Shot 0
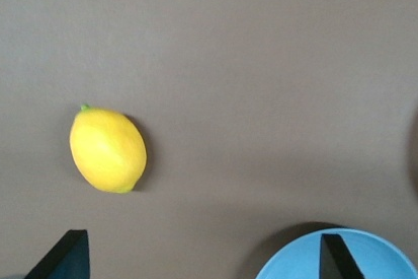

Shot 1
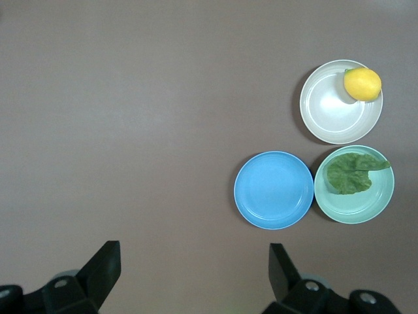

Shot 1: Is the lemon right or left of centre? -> right
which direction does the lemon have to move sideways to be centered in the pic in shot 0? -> right
